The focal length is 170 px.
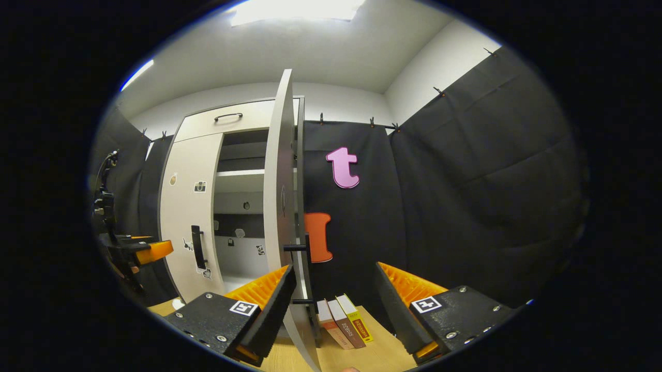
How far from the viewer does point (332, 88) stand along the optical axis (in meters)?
2.116

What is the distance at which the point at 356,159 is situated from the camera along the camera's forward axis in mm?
1135

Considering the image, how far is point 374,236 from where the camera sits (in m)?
0.982

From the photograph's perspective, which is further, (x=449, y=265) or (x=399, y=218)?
(x=399, y=218)

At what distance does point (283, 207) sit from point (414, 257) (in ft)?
3.352

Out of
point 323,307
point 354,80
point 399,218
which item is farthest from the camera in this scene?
point 354,80

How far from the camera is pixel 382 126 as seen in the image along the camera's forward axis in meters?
1.326

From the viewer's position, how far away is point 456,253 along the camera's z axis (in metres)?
0.623

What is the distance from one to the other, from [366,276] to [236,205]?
2.895ft

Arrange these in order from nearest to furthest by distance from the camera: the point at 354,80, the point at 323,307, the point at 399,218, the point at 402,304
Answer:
the point at 402,304
the point at 323,307
the point at 399,218
the point at 354,80

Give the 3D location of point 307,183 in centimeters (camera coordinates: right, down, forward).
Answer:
(-15.0, -4.4, 100.7)

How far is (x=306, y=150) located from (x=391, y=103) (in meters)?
1.877

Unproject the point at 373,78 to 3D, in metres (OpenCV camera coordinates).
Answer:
(0.641, -1.965, 1.971)

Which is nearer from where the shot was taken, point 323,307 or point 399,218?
point 323,307

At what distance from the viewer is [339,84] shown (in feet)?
7.020

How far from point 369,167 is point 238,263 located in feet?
3.477

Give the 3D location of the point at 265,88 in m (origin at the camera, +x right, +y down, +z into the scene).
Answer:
(-0.956, -1.645, 1.806)

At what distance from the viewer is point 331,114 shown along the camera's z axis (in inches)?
75.30

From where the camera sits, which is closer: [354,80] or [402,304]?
[402,304]

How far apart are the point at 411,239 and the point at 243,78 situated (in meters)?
2.986

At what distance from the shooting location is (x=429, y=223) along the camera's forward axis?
86.5 cm

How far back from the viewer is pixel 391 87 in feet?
6.678

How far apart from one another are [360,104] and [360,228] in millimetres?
2045
